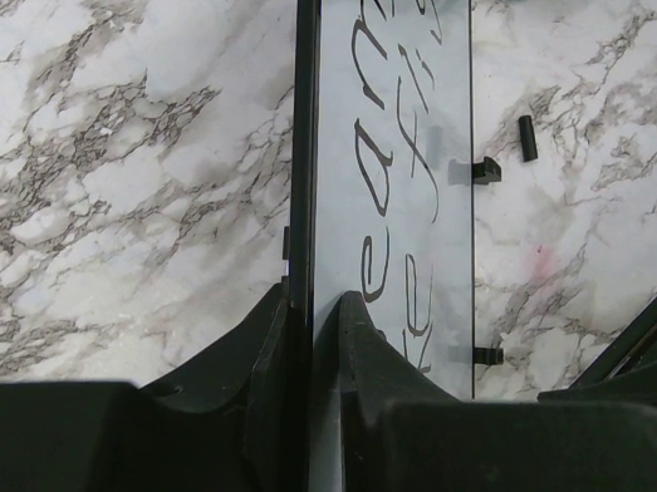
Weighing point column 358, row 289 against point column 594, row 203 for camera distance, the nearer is point column 358, row 289.
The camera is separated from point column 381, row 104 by 19 cm.
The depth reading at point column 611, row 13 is 47 cm.
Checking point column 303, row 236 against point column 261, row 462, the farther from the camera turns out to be point column 303, row 236.
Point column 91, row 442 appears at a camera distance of 3 cm.
